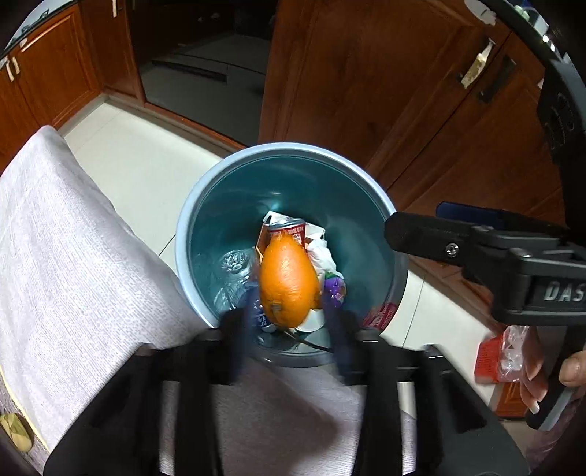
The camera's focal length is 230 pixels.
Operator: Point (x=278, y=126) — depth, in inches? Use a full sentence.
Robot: From the viewpoint of this photo, point (x=278, y=126) is 20.2 in away.
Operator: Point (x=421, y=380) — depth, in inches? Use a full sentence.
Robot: From the viewpoint of this photo, point (x=421, y=380) is 2.3 in away.
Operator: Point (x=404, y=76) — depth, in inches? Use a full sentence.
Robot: From the viewpoint of this photo, point (x=404, y=76) is 10.5 in away.
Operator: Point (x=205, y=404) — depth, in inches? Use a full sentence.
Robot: From the viewpoint of this photo, point (x=205, y=404) is 1.9 in away.
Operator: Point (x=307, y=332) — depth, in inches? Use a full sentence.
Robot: From the viewpoint of this photo, point (x=307, y=332) is 11.1 in away.
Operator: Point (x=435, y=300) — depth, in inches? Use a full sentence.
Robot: From the viewpoint of this photo, point (x=435, y=300) is 26.3 in away.
